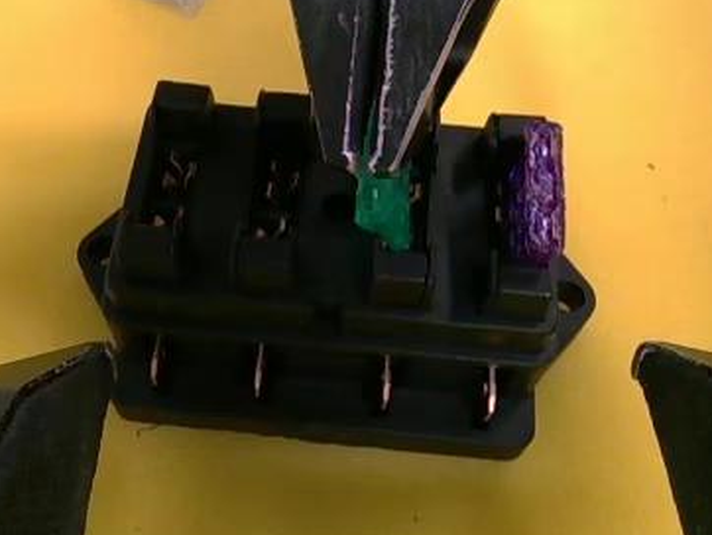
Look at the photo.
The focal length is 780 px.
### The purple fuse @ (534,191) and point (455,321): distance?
2 cm

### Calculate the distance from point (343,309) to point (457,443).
3 cm

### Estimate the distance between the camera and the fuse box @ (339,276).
10 cm

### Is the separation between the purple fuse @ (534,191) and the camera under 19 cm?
yes

